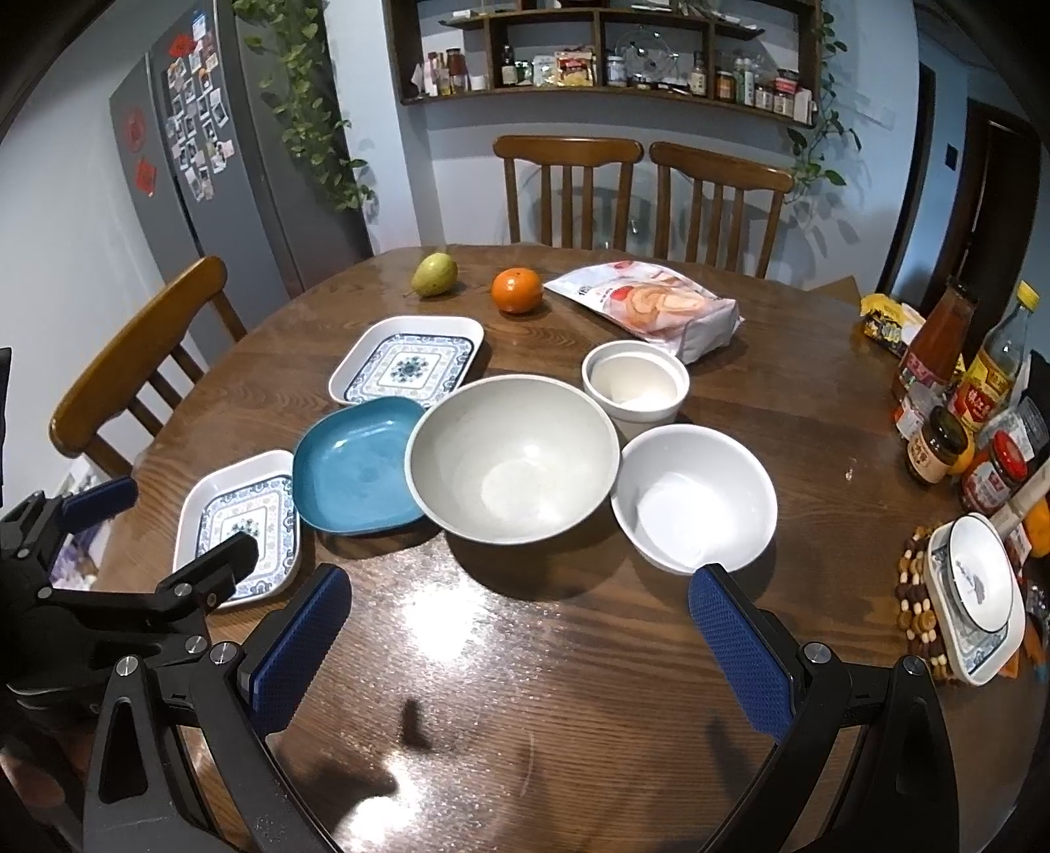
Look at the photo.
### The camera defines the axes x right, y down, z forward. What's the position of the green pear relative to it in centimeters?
(-11.2, -22.6, 48.9)

